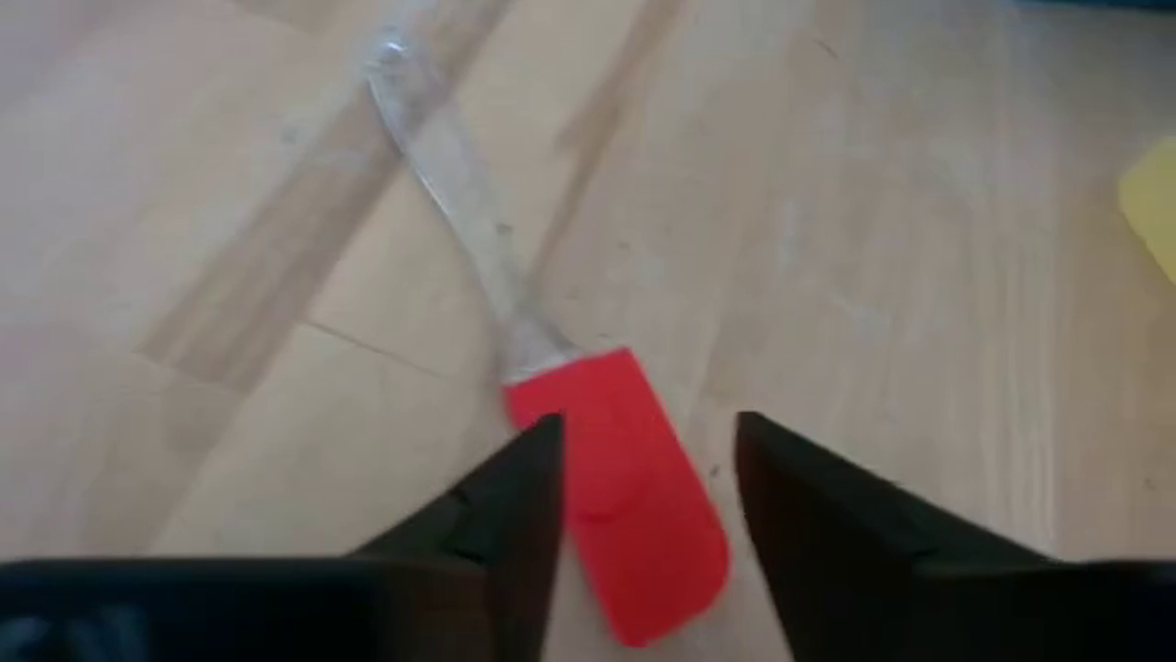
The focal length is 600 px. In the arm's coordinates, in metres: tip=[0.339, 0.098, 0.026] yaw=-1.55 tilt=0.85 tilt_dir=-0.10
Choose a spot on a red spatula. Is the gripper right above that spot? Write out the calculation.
Red spatula: at (644, 521)
Spot straight below the gripper: (626, 468)
Offset right in the image ≈ 0.004 m
Offset up in the image ≈ -0.011 m
Image right, in the arm's axes = (cos(yaw), sin(yaw)) = (cos(-1.55), sin(-1.55)) = (0.021, -1.000)
Image up, in the arm's axes = (-sin(yaw), cos(yaw)) = (1.000, 0.021)
Move = offset right × image right + offset up × image up = 0.004 × (0.021, -1.000) + (-0.011) × (1.000, 0.021) = (-0.011, -0.004) m
Target = tip + move = (0.339, 0.098) + (-0.011, -0.004) = (0.328, 0.094) m
Length of the move = √((-0.011)² + (-0.004)²) = 0.012 m
Lined up (within 0.02 m)? 0.012 < 0.02, so yes
